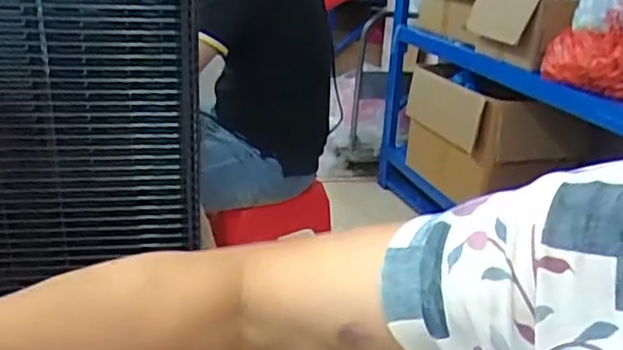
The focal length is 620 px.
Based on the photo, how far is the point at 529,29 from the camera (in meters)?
1.569

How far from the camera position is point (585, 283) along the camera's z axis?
249mm

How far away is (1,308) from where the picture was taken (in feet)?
0.943

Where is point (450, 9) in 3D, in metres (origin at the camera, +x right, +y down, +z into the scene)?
(0.395, -0.471, 1.797)

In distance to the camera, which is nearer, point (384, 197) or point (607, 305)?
point (607, 305)

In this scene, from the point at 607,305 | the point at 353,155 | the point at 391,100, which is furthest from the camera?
the point at 353,155

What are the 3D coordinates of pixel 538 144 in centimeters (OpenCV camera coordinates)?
(59.8, -8.1, 166.5)

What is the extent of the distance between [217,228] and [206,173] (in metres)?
0.140

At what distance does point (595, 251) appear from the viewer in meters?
0.247

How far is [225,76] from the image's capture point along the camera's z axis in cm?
133.6

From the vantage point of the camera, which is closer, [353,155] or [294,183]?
[294,183]

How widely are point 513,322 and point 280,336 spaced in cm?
12.5

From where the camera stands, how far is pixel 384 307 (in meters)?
0.292

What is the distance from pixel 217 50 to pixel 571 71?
2.679ft

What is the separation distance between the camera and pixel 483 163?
1828 mm

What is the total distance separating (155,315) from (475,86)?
1545 millimetres

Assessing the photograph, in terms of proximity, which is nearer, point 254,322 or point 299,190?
point 254,322

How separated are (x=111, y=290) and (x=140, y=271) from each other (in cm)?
1.7

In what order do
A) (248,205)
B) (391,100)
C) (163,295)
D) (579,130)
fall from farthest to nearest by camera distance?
(391,100)
(579,130)
(248,205)
(163,295)

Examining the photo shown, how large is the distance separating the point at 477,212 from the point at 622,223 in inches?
2.72

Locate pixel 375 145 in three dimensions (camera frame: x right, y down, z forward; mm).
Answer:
(253, -117, 2475)

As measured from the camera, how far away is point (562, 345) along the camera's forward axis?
0.830 ft

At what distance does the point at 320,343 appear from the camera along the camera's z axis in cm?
32.6
